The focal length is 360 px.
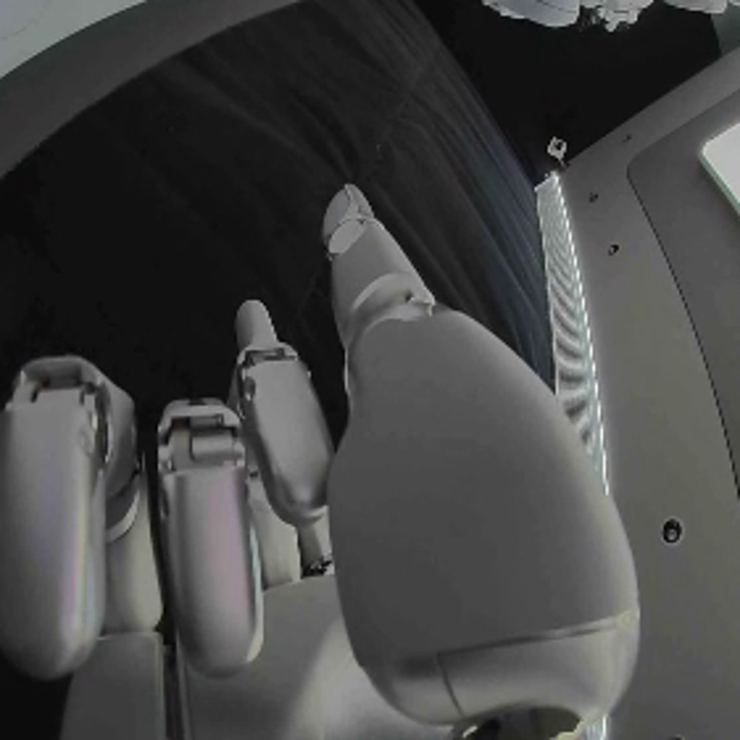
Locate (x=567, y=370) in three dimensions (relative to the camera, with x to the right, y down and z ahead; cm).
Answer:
(106.0, 0.2, 173.9)

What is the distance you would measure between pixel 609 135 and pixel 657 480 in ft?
7.988

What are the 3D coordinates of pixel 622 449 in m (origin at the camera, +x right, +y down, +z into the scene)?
(1.102, 0.277, 1.311)

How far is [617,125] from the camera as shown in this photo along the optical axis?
228.8 centimetres

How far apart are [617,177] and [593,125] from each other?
62.9cm

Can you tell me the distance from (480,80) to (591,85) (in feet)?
2.997

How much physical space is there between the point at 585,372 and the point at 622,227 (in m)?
0.905

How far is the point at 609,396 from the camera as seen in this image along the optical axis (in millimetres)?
1482

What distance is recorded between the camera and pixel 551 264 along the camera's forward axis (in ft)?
7.352

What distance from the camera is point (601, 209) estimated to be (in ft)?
6.863

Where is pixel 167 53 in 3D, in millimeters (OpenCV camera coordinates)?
(-212, -268, 279)

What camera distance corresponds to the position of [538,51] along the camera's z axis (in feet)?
7.034

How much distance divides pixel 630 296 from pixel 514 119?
67.42 inches

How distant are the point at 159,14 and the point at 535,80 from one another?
9.990ft

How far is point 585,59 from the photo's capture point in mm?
2047

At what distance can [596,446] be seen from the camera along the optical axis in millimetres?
1407

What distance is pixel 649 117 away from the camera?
2.021 meters

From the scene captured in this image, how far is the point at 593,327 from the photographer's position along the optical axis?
173.6 centimetres
